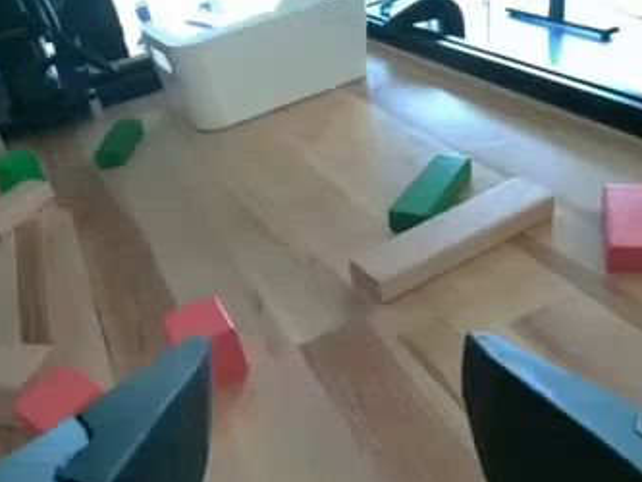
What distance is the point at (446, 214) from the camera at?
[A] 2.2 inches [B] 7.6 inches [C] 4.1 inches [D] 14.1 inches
[D]

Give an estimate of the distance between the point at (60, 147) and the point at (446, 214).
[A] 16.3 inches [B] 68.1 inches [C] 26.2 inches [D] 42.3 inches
[A]

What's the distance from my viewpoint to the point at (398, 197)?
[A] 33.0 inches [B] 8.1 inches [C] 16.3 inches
[C]

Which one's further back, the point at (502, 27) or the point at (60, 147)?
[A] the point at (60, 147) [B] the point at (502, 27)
[B]

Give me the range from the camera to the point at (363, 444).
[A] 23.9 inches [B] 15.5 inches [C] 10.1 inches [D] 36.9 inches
[C]

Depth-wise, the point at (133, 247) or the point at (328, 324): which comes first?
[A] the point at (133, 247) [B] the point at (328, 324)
[B]

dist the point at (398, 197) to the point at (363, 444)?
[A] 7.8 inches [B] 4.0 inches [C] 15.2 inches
[A]

